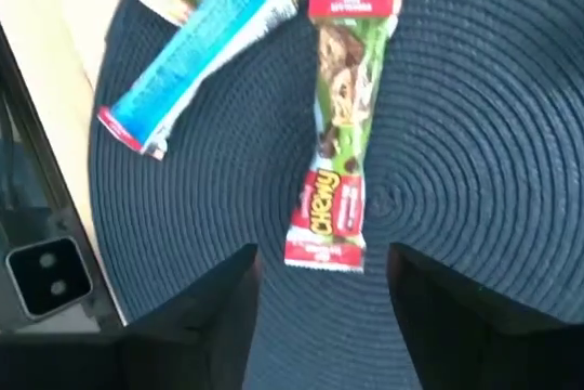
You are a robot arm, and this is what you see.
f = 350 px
Query: If the gripper were to line up with the blue bar at pixel (193,65), would it shift left or right?
Result: Left for the blue bar at pixel (193,65).
Query: to point at the green-red Chewy bar at pixel (334,141) how must the gripper move in left right and up down
Give it in centimeters.
Result: Adjust 1.0 centimetres right and 2.1 centimetres up.
Query: In the wrist camera, up or down from the end effector centerline, how far is the blue bar at pixel (193,65), in centimeters?
Result: Should be 5.5 centimetres up.
